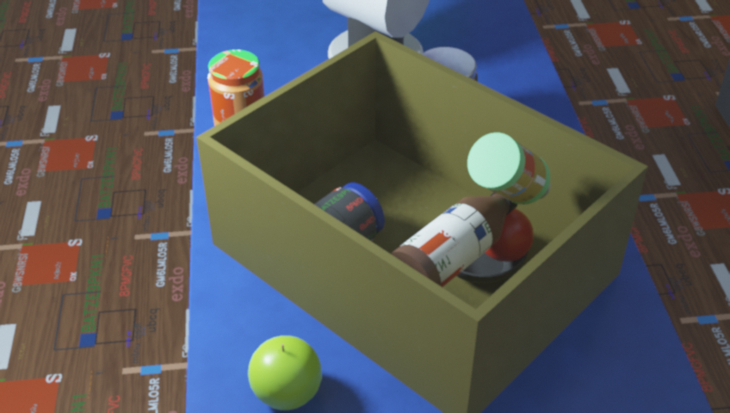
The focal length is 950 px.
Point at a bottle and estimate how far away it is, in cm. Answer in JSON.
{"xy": [456, 237], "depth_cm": 100.2}
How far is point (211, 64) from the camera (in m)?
1.227
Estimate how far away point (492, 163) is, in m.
0.987
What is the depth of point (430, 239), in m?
0.993
